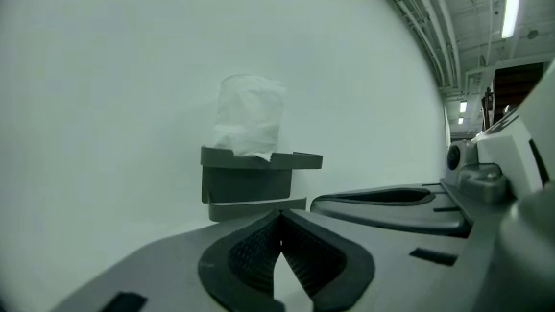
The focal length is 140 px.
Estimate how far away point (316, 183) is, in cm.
32.9
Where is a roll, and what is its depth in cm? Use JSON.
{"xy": [249, 116], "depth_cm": 15.4}
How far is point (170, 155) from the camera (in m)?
0.198
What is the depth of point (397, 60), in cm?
63.9
